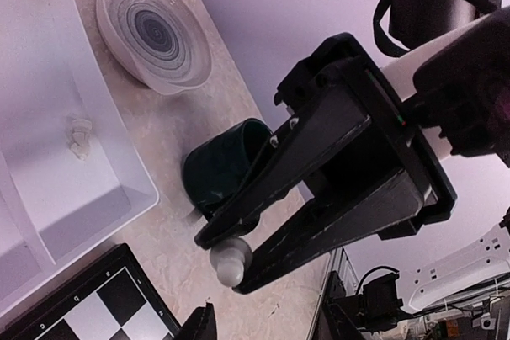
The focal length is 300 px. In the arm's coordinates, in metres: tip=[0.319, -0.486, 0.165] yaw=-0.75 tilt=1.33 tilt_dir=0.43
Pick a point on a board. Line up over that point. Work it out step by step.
Board: at (106, 322)
Spot straight below the gripper: (91, 324)
Offset right in the picture ≈ 0.011 m
Offset up in the picture ≈ 0.004 m
Picture right, in the arm's axes = (cos(yaw), sin(yaw)) = (cos(-0.75), sin(-0.75)) = (0.732, -0.682)
Picture up, in the arm's axes = (-sin(yaw), cos(yaw)) = (0.682, 0.732)
Move = offset right * picture right + offset up * picture up = 0.011 * (0.732, -0.682) + 0.004 * (0.682, 0.732) = (0.011, -0.005) m
Goal = tip + move = (0.319, -0.486) + (0.011, -0.005) = (0.330, -0.491) m
Distance to move = sqrt(0.011^2 + (-0.005)^2) = 0.012 m
Lined up before the move (within 0.02 m)? 0.012 < 0.02, so yes
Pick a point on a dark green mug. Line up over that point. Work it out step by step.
Dark green mug: at (216, 167)
Spot straight below the gripper: (91, 324)
Offset right in the picture ≈ 0.072 m
Offset up in the picture ≈ 0.161 m
Picture right, in the arm's axes = (cos(yaw), sin(yaw)) = (cos(-0.75), sin(-0.75)) = (0.732, -0.682)
Picture up, in the arm's axes = (-sin(yaw), cos(yaw)) = (0.682, 0.732)
Move = offset right * picture right + offset up * picture up = 0.072 * (0.732, -0.682) + 0.161 * (0.682, 0.732) = (0.163, 0.069) m
Goal = tip + move = (0.319, -0.486) + (0.163, 0.069) = (0.482, -0.417) m
Distance to move = sqrt(0.163^2 + 0.069^2) = 0.177 m
Lined up before the move (within 0.02 m)? 0.177 >= 0.02, so no
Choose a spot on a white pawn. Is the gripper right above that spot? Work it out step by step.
White pawn: at (231, 257)
Spot straight below the gripper: (91, 324)
Offset right in the picture ≈ -0.016 m (measured parallel to the ground, though from here the point appears right of the landing spot)
Offset up in the picture ≈ 0.019 m
Picture right, in the arm's axes = (cos(yaw), sin(yaw)) = (cos(-0.75), sin(-0.75)) = (0.732, -0.682)
Picture up, in the arm's axes = (-sin(yaw), cos(yaw)) = (0.682, 0.732)
Move = offset right * picture right + offset up * picture up = -0.016 * (0.732, -0.682) + 0.019 * (0.682, 0.732) = (0.001, 0.025) m
Goal = tip + move = (0.319, -0.486) + (0.001, 0.025) = (0.320, -0.461) m
Distance to move = sqrt(0.001^2 + 0.025^2) = 0.025 m
Lined up (within 0.02 m)? 0.025 >= 0.02, so no
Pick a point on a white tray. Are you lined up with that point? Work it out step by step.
White tray: at (59, 204)
Spot straight below the gripper: (91, 324)
Offset right in the picture ≈ -0.043 m
Offset up in the picture ≈ 0.075 m
Picture right, in the arm's axes = (cos(yaw), sin(yaw)) = (cos(-0.75), sin(-0.75)) = (0.732, -0.682)
Picture up, in the arm's axes = (-sin(yaw), cos(yaw)) = (0.682, 0.732)
Move = offset right * picture right + offset up * picture up = -0.043 * (0.732, -0.682) + 0.075 * (0.682, 0.732) = (0.020, 0.084) m
Goal = tip + move = (0.319, -0.486) + (0.020, 0.084) = (0.339, -0.402) m
Distance to move = sqrt(0.020^2 + 0.084^2) = 0.086 m
Lined up (within 0.02 m)? 0.086 >= 0.02, so no
